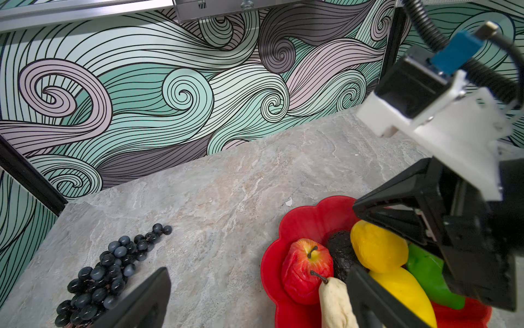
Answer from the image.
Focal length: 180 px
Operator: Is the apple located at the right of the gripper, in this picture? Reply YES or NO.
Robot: YES
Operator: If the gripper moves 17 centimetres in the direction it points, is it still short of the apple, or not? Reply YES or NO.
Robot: NO
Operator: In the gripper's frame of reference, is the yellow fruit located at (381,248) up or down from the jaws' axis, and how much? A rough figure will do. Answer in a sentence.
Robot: Move 8 centimetres down.
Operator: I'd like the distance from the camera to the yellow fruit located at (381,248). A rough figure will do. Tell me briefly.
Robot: Depth: 20 centimetres.
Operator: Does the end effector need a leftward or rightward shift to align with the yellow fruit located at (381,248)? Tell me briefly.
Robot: Hmm, right.
